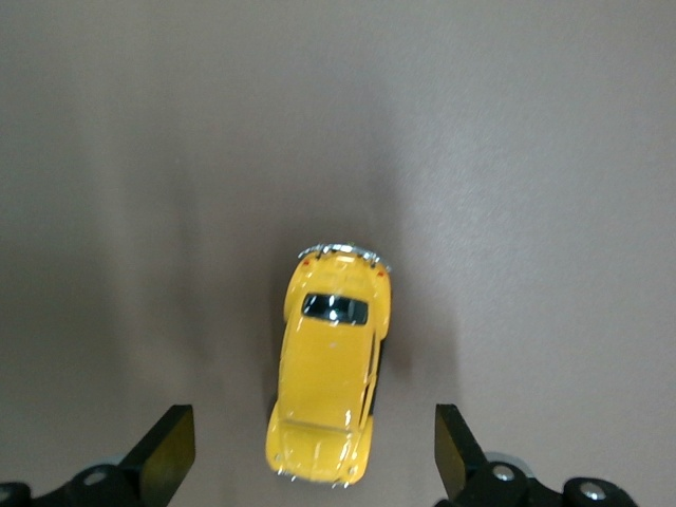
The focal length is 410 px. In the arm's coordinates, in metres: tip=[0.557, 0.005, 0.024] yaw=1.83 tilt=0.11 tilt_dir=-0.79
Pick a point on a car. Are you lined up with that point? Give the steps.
Car: pixel (331, 365)
Where the gripper would land: (315, 412)
Error right in the picture ≈ 0.007 m
Error up in the picture ≈ 0.024 m
Picture right, in the arm's axes = (cos(yaw), sin(yaw)) = (cos(1.83), sin(1.83)) = (-0.256, 0.967)
Picture up, in the arm's axes = (-sin(yaw), cos(yaw)) = (-0.967, -0.256)
Move = error right × picture right + error up × picture up = 0.007 × (-0.256, 0.967) + 0.024 × (-0.967, -0.256) = (-0.025, 0.001) m
New position = tip + move = (0.557, 0.005) + (-0.025, 0.001) = (0.532, 0.006) m
Length of the move = √((-0.025)² + 0.001²) = 0.025 m
Lined up (within 0.02 m)? 0.025 ≥ 0.02, so no
